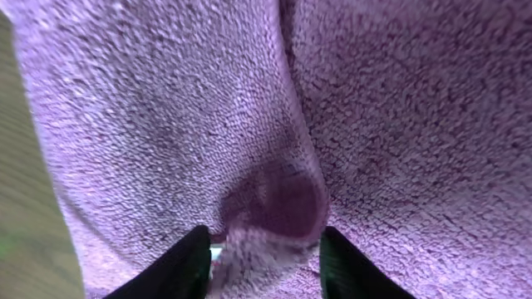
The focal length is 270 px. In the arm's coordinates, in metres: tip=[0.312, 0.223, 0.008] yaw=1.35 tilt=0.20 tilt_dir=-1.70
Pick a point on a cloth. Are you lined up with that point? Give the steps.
Cloth: at (167, 124)
Going straight down, the gripper lands at: (272, 212)
Gap right in the image ≈ -0.044 m
Gap up in the image ≈ 0.033 m
Image right, in the arm's axes = (cos(yaw), sin(yaw)) = (cos(1.35), sin(1.35)) = (0.219, 0.976)
Image up, in the arm's axes = (-sin(yaw), cos(yaw)) = (-0.976, 0.219)
Move = gap right · image right + gap up · image up = -0.044 · (0.219, 0.976) + 0.033 · (-0.976, 0.219) = (-0.042, -0.036) m
Goal = tip + move = (0.312, 0.223) + (-0.042, -0.036) = (0.270, 0.187) m
Length of the move = √((-0.042)² + (-0.036)²) = 0.055 m
Lined up (within 0.02 m)? 0.055 ≥ 0.02, so no
